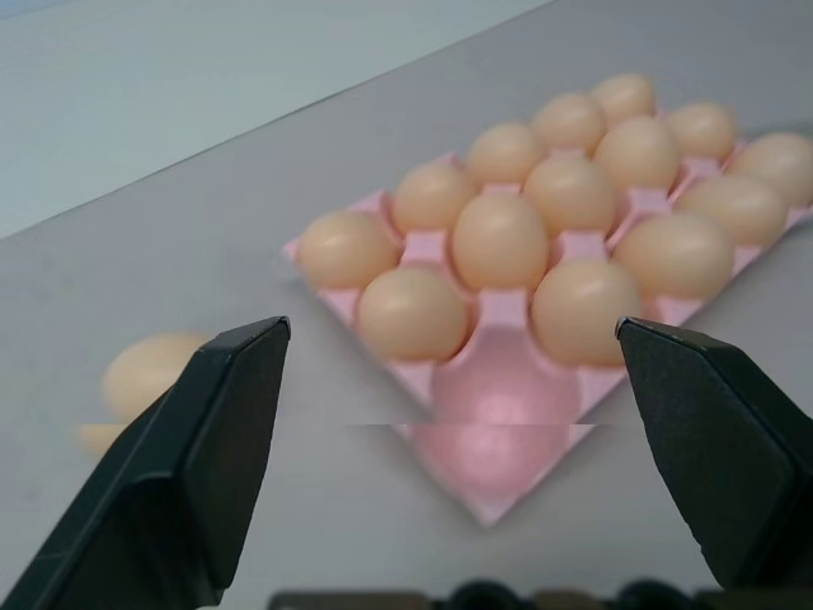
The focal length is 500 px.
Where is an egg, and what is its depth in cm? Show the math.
Location: (501, 244)
Endpoints: (452, 241), (548, 241)
Span in pixels = 548 - 452 = 96 px
Physical span ≈ 3.7 cm
Depth = focal length · physical span / span in pixels = 500 · 3.7 / 96 = 19.3 cm
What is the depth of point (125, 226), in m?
0.269
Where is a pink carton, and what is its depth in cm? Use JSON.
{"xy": [506, 406], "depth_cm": 18.4}
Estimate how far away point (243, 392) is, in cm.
7.7
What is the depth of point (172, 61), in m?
0.408
